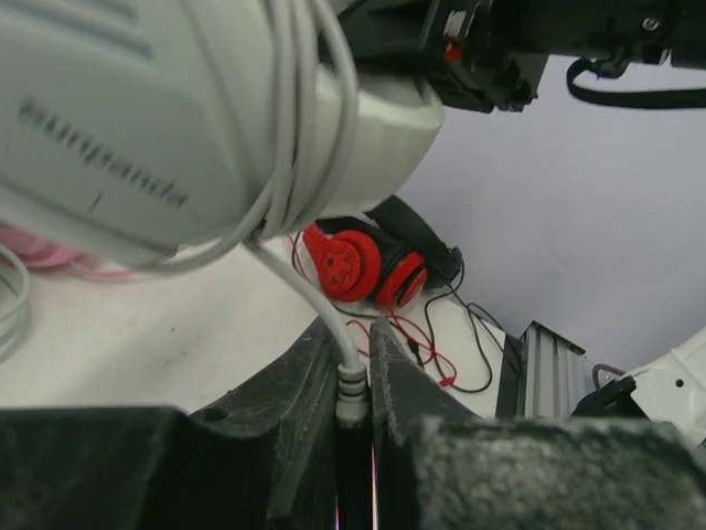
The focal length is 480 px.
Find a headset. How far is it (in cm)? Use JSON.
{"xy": [388, 260], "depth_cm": 57.5}
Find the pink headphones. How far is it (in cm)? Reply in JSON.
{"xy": [44, 254], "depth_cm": 42.1}
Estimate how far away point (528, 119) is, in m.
0.632
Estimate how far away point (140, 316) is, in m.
0.452
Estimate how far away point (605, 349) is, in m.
0.733
